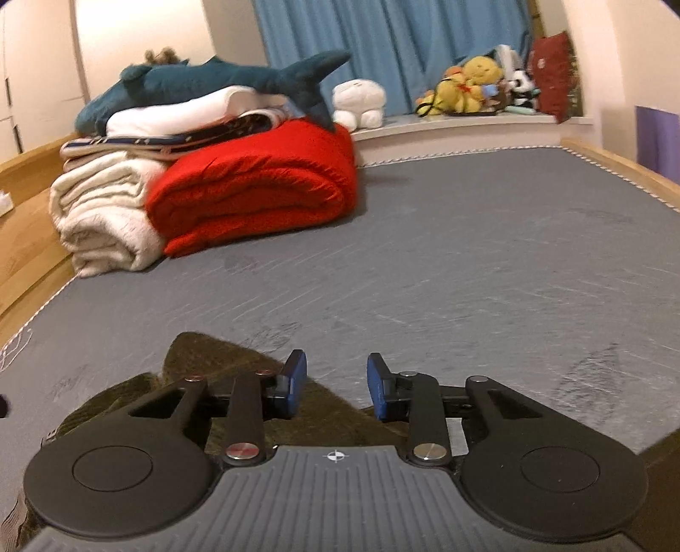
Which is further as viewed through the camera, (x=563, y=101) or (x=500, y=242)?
(x=563, y=101)

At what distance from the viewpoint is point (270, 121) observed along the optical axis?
0.83m

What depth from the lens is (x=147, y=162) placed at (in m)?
0.88

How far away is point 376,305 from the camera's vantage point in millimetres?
491

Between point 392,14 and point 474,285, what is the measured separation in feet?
6.27

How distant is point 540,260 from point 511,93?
1.23 metres

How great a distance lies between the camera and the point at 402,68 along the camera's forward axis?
160.3 cm

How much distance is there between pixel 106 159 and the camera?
0.85 meters

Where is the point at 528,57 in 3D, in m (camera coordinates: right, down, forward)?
(1.078, -1.280, 1.196)

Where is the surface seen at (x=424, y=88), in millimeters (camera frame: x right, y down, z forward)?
(533, -1201, 1622)

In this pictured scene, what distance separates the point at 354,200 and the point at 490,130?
0.80 meters

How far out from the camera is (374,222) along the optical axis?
78.4cm

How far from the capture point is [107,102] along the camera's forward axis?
88.0cm

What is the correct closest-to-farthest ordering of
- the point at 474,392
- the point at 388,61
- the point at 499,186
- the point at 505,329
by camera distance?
the point at 474,392
the point at 505,329
the point at 499,186
the point at 388,61

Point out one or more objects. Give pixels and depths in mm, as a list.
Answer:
- plush shark [221, 80]: 854 mm
- blue curtain [382, 38]: 1517 mm
- rolled cream blanket [101, 216]: 870 mm

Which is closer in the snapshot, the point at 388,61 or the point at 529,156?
the point at 529,156

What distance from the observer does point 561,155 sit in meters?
0.97

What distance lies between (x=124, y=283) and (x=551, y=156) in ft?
5.47
